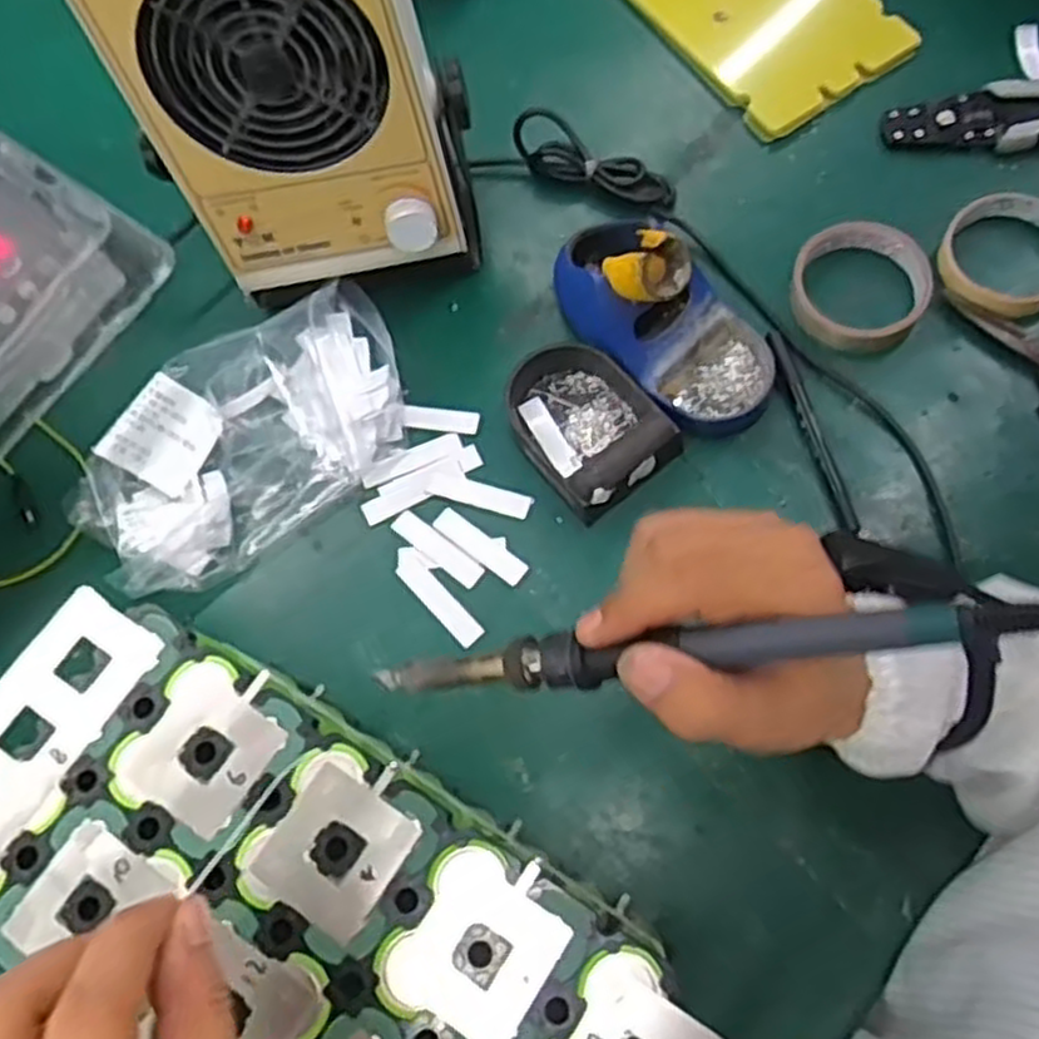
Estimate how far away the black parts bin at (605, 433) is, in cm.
54.8
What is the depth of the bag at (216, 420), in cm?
54.6
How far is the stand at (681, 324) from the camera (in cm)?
54.1
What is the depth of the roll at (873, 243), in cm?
57.0
